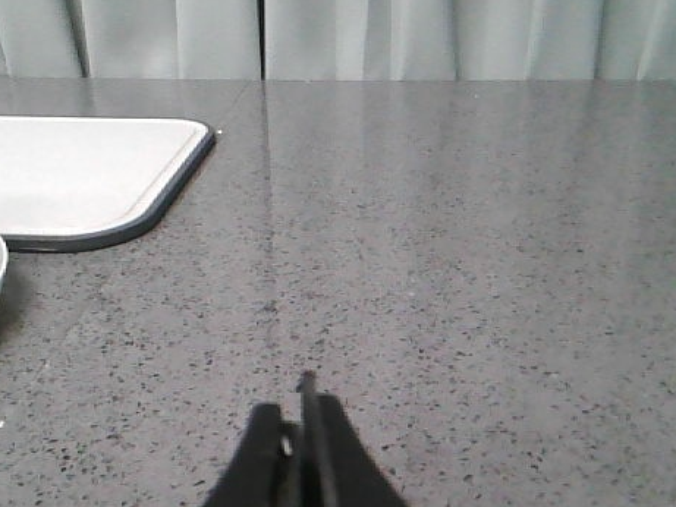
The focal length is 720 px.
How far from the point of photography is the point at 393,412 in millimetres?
261

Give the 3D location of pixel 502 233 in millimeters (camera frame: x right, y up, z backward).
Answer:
(90, 11, -405)

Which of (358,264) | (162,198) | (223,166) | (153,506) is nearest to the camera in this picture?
(153,506)

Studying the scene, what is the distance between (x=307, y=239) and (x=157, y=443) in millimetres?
176

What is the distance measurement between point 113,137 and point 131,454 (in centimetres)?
36.4

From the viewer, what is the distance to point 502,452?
0.244 meters

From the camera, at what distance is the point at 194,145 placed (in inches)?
20.77

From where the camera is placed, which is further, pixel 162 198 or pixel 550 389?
pixel 162 198

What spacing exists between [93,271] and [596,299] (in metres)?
0.241

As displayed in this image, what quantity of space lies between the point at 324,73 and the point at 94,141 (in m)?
0.310

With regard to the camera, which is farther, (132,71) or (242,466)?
(132,71)

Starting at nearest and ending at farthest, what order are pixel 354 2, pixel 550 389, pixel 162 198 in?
pixel 550 389, pixel 162 198, pixel 354 2

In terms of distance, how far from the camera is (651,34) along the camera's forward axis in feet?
2.398

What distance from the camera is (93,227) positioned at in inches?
15.29

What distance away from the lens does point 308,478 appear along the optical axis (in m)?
0.091

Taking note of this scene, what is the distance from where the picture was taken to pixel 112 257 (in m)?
0.372

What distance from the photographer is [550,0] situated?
2.359ft

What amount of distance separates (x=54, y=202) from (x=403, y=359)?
0.248m

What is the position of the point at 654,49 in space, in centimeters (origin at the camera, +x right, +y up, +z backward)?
(30.7, 19.9, -73.6)

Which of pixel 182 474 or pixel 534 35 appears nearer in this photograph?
pixel 182 474

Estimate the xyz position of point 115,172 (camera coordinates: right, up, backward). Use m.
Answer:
(-0.149, 0.054, -0.474)

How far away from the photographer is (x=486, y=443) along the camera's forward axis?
0.814 ft
